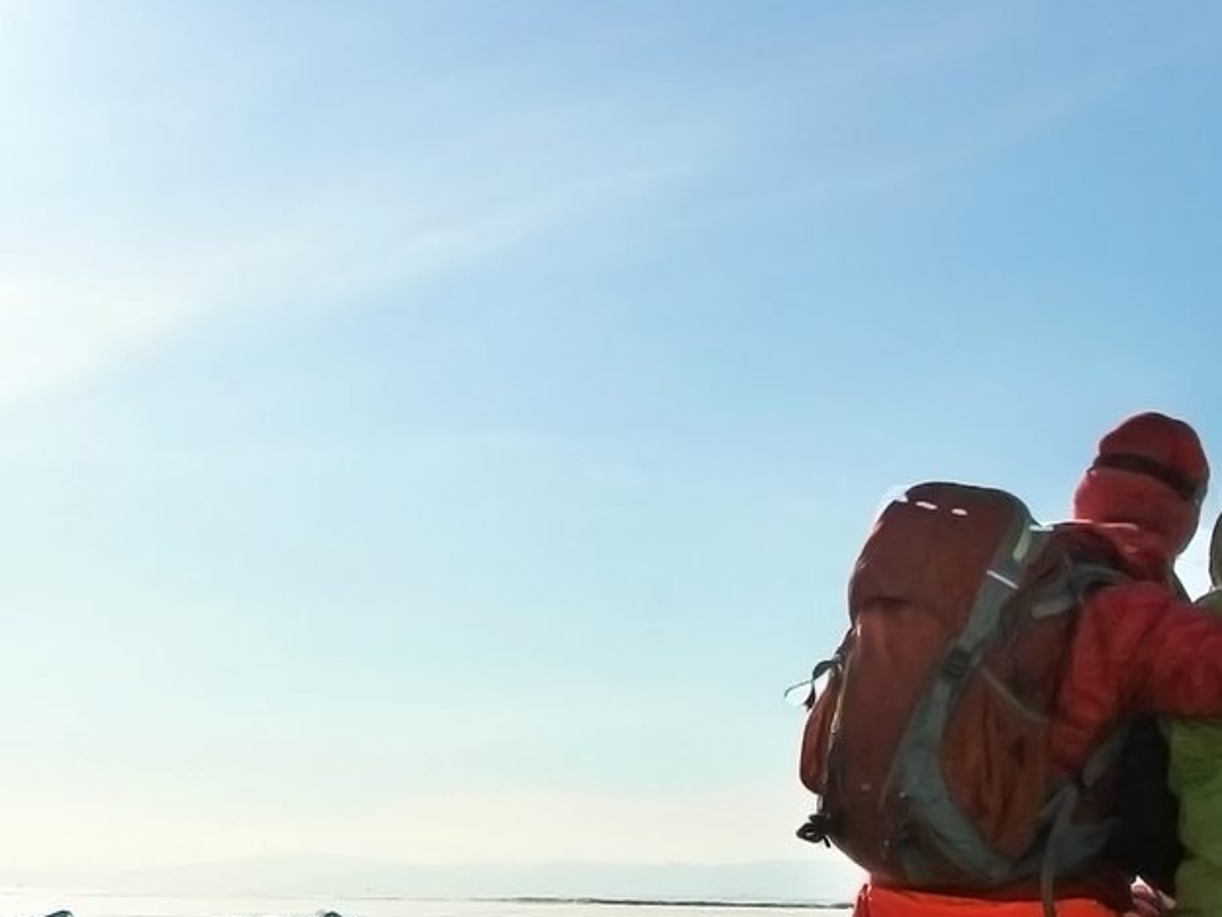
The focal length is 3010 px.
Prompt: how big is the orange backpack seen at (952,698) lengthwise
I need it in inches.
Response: Roughly 21.0in at its longest.

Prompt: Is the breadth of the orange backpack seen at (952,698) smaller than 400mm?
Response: yes

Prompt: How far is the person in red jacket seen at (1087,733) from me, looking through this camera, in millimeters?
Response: 3998mm from the camera.

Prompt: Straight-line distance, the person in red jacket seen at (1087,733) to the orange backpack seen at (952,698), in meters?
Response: Somewhere around 0.201m.

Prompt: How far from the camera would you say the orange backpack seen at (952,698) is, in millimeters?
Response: I'd say 3943mm.

